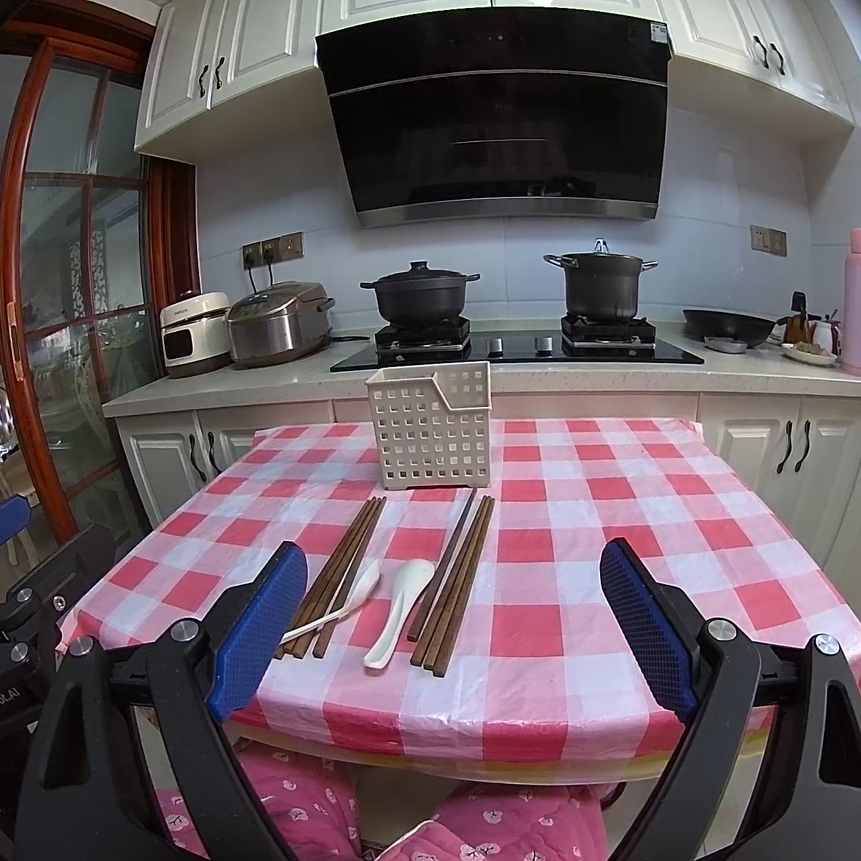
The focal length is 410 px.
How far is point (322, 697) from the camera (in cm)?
24.1
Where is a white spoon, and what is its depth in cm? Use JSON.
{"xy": [413, 576], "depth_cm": 35.3}
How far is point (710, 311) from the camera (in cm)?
108.0
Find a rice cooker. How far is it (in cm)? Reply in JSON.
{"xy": [195, 342], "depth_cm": 100.6}
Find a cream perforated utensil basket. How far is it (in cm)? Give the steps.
Pixel: (427, 411)
Edge pixels: (374, 428), (489, 423)
Size in pixels = √((489 − 374)² + (428 − 423)²) = 115 px
Physical size ≈ 14.0 cm
Distance = focal length × physical size ÷ size in pixels = 410 × 14.0 ÷ 115 = 49.9 cm
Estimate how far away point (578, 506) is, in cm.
46.0
